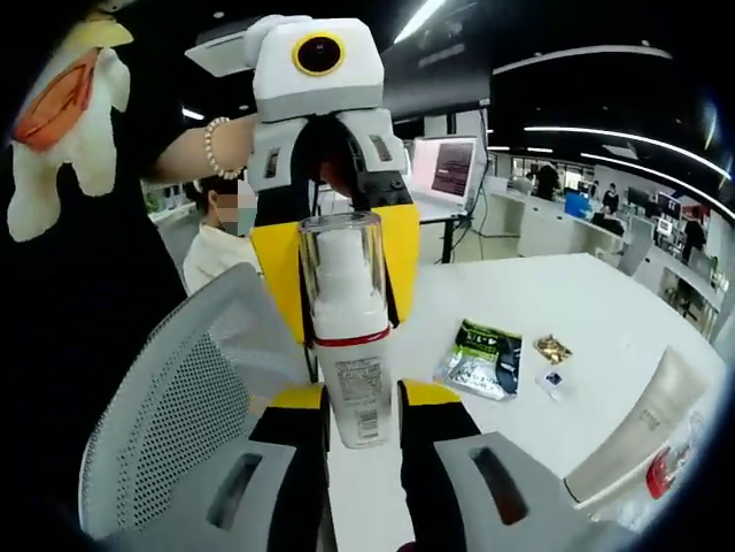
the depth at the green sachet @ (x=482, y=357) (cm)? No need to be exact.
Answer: roughly 32 centimetres
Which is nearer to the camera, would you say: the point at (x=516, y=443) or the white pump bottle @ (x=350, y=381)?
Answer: the white pump bottle @ (x=350, y=381)
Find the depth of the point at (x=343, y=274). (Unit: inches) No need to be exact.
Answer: roughly 3 inches
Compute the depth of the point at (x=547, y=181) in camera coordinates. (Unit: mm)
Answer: roughly 3051 millimetres
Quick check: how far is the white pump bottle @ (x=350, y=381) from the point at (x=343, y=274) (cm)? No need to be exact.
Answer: roughly 4 centimetres
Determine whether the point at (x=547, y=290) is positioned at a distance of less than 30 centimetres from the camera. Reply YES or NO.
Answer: NO
